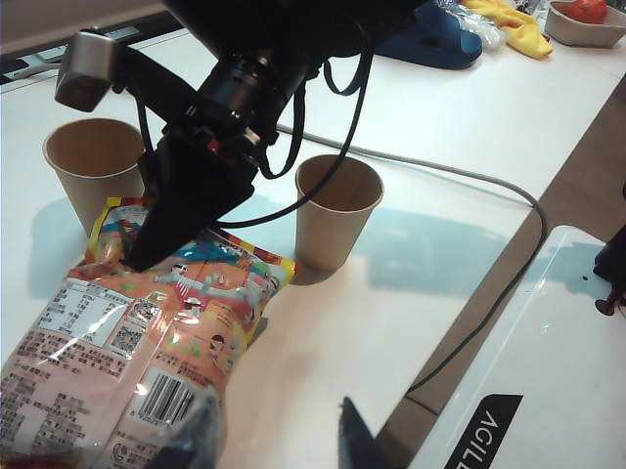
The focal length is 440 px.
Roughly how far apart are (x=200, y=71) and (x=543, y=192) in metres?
0.484

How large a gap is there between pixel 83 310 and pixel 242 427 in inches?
5.66

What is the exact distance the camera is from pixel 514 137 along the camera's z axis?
64.1 cm

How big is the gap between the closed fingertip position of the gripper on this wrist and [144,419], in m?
0.162

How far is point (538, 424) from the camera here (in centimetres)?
36.3

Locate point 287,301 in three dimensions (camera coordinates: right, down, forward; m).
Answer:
(-0.031, 0.059, 0.399)

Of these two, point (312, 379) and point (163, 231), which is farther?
point (312, 379)

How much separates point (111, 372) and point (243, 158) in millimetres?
141

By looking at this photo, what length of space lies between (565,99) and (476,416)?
0.612 meters

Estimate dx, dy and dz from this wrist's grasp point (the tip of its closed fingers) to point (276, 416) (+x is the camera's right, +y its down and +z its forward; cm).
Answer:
(-2.4, 9.7, 23.7)

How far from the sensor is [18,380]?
224 millimetres

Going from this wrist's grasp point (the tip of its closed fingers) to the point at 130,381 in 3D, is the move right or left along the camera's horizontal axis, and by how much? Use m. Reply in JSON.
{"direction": "left", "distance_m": 0.089}

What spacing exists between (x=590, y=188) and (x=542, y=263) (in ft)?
5.602

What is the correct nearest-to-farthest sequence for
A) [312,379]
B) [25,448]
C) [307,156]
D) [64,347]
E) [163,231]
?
[25,448] → [64,347] → [163,231] → [312,379] → [307,156]

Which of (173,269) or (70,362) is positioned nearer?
(70,362)

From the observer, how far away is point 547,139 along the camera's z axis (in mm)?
655

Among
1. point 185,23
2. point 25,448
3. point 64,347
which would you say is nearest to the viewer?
point 25,448

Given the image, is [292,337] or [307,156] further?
[307,156]

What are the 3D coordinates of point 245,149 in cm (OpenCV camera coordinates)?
(-4.7, -5.4, 27.5)

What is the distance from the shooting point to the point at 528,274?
49.0 cm

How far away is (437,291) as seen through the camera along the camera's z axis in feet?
1.424

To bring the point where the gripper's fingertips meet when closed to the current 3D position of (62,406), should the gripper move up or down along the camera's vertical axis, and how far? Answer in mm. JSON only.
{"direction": "down", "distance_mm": 46}

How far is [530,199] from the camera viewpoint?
0.548 metres

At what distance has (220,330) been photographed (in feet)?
0.871

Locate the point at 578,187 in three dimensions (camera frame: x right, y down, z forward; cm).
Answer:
(110.4, -20.9, 191.7)

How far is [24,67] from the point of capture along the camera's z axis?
1.807 feet

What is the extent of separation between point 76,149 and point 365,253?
276 mm
